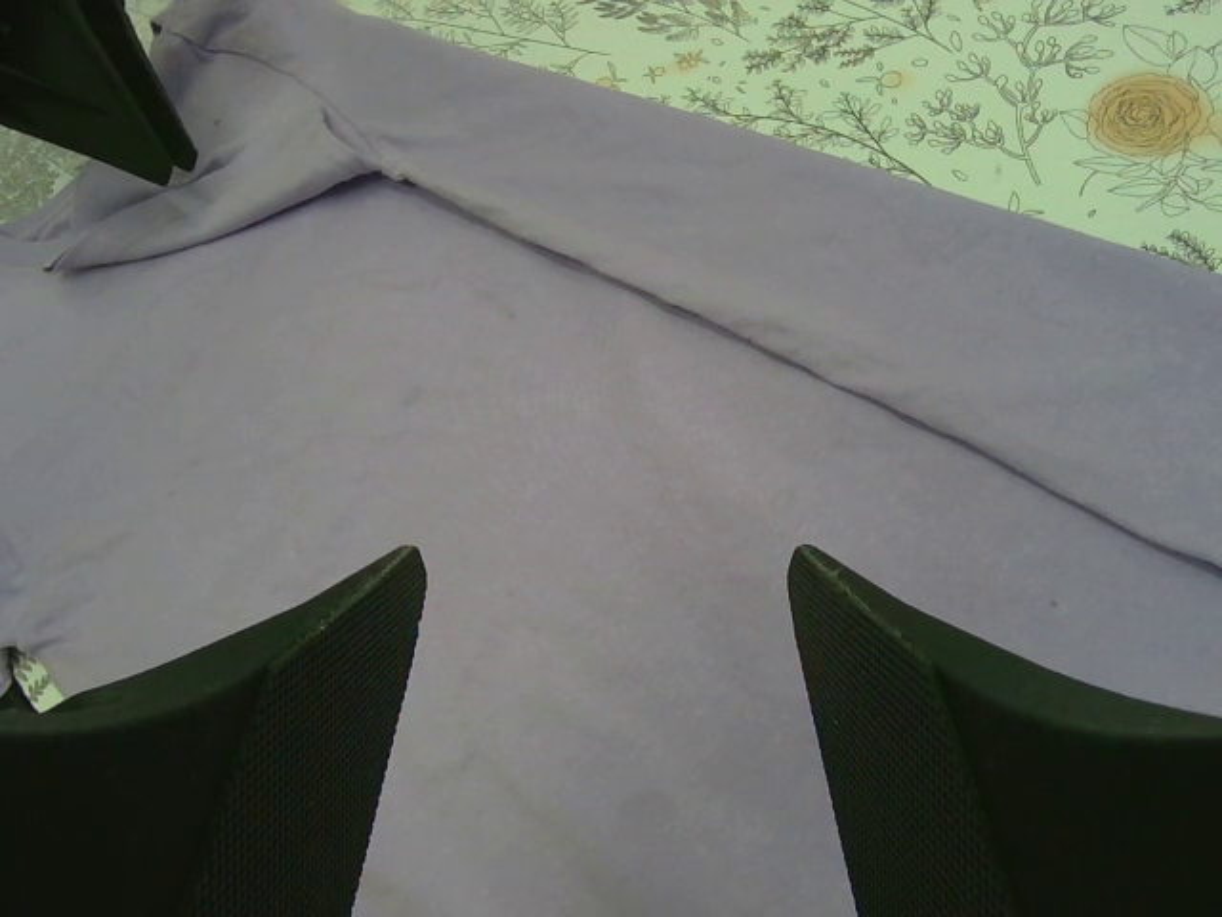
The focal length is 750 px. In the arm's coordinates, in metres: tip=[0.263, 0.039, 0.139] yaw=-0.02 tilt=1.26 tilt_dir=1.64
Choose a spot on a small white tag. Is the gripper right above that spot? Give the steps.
Small white tag: pixel (31, 673)
Where the gripper would land: (709, 648)
Offset right in the picture ≈ -0.320 m
Offset up in the picture ≈ 0.000 m
Picture right, in the arm's axes = (cos(yaw), sin(yaw)) = (cos(-0.02), sin(-0.02)) = (1.000, -0.020)
Picture up, in the arm's axes = (-sin(yaw), cos(yaw)) = (0.020, 1.000)
Move = offset right · picture right + offset up · picture up = -0.320 · (1.000, -0.020) + 0.000 · (0.020, 1.000) = (-0.320, 0.006) m
Goal = tip + move = (0.263, 0.039) + (-0.320, 0.006) = (-0.057, 0.045) m
Distance to move = √((-0.320)² + 0.006²) = 0.320 m
Lined up (within 0.02 m)? 0.320 ≥ 0.02, so no
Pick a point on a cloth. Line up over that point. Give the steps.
Cloth: pixel (545, 329)
Where the gripper would land: (709, 648)
Offset right in the picture ≈ -0.065 m
Offset up in the picture ≈ 0.138 m
Picture right, in the arm's axes = (cos(yaw), sin(yaw)) = (cos(-0.02), sin(-0.02)) = (1.000, -0.020)
Picture up, in the arm's axes = (-sin(yaw), cos(yaw)) = (0.020, 1.000)
Move = offset right · picture right + offset up · picture up = -0.065 · (1.000, -0.020) + 0.138 · (0.020, 1.000) = (-0.062, 0.139) m
Goal = tip + move = (0.263, 0.039) + (-0.062, 0.139) = (0.201, 0.178) m
Distance to move = √((-0.062)² + 0.139²) = 0.152 m
Lined up before the move (within 0.02 m)? 0.152 ≥ 0.02, so no
